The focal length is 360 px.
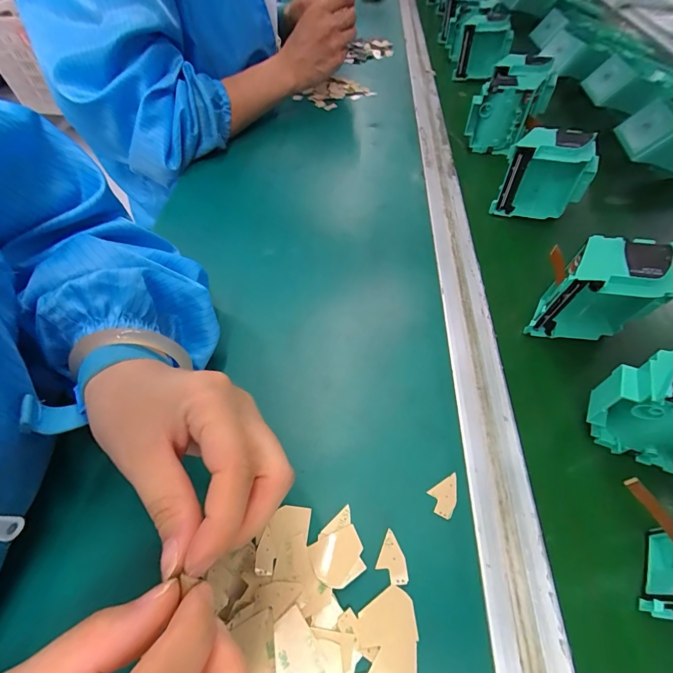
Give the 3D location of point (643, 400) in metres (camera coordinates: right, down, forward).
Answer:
(0.165, 0.034, 0.191)

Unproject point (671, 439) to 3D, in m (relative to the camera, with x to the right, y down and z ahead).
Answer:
(0.196, 0.060, 0.209)

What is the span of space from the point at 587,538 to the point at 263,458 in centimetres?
22.1

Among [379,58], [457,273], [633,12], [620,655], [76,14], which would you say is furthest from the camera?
[633,12]

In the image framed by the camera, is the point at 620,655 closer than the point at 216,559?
No

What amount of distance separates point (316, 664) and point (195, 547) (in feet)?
0.330

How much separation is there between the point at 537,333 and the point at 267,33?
0.559 m

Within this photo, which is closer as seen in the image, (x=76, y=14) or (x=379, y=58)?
(x=76, y=14)

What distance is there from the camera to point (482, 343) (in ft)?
0.917

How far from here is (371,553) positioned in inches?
8.00

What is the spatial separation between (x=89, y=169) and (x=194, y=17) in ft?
0.982

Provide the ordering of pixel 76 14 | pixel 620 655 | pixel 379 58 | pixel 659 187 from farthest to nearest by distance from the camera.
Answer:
pixel 379 58
pixel 659 187
pixel 76 14
pixel 620 655

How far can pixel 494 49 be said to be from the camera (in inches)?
21.57

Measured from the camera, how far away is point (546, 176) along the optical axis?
35.0 centimetres

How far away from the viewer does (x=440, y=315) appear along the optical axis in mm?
307

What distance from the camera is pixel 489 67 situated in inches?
21.66

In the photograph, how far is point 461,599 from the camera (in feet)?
0.632

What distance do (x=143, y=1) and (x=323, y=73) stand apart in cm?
22.4

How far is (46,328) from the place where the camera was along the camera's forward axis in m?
0.214

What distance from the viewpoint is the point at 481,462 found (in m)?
0.228

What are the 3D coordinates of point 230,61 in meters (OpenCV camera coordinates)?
(-0.147, -0.381, 0.494)

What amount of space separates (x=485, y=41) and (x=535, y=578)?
27.11 inches

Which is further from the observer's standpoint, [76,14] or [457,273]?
[76,14]
